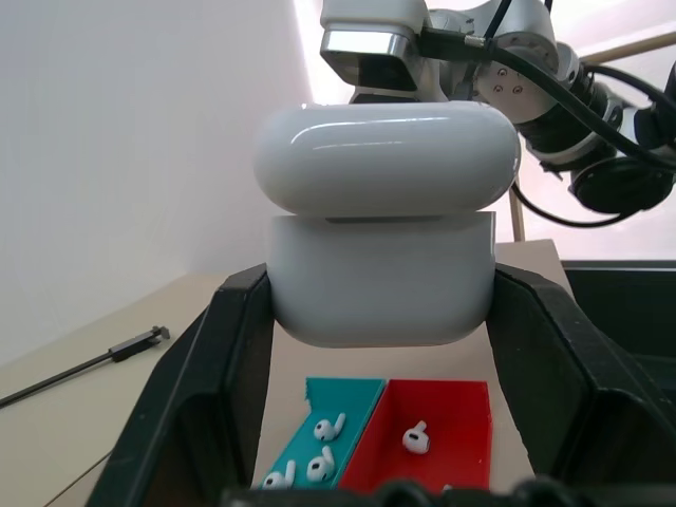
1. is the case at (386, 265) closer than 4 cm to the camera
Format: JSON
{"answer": false}
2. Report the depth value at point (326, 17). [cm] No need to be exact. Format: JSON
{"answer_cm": 18}
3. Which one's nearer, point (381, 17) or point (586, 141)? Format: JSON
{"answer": "point (381, 17)"}
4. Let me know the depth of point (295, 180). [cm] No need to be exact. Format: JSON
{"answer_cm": 7}
